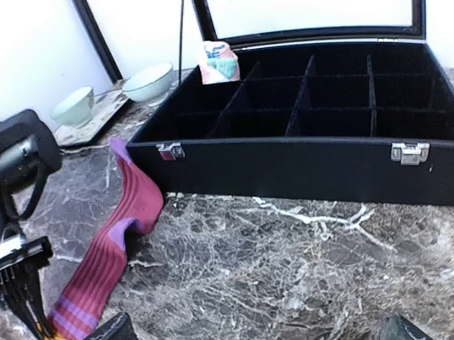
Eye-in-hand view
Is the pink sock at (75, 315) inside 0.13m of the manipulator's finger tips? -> No
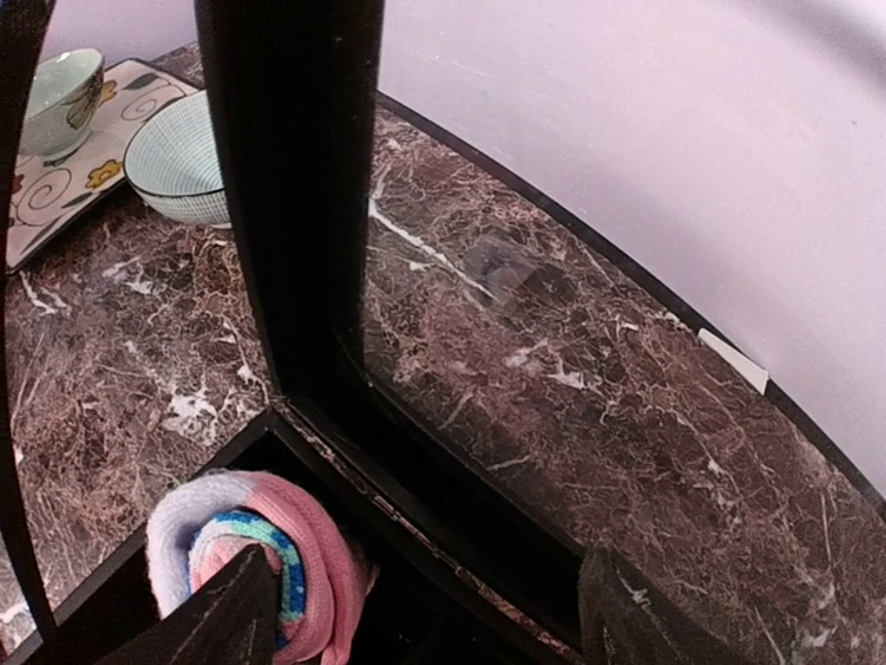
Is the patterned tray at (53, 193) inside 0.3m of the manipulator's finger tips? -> No
